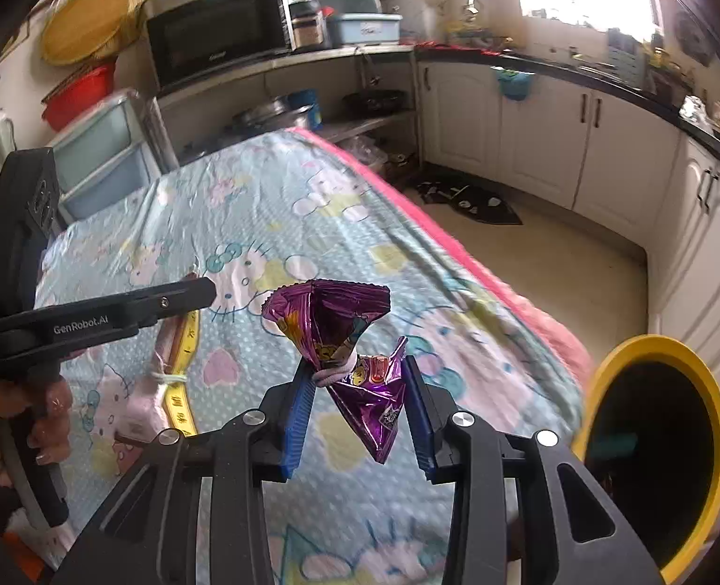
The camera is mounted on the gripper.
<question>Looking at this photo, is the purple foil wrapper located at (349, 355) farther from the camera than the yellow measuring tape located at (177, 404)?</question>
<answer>no</answer>
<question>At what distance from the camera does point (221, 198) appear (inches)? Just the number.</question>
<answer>14.1</answer>
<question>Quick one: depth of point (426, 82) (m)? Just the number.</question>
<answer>1.111</answer>
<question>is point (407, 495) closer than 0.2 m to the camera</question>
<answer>yes</answer>
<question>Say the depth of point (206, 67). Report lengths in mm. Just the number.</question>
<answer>530</answer>
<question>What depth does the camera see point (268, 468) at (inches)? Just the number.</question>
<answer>2.4</answer>
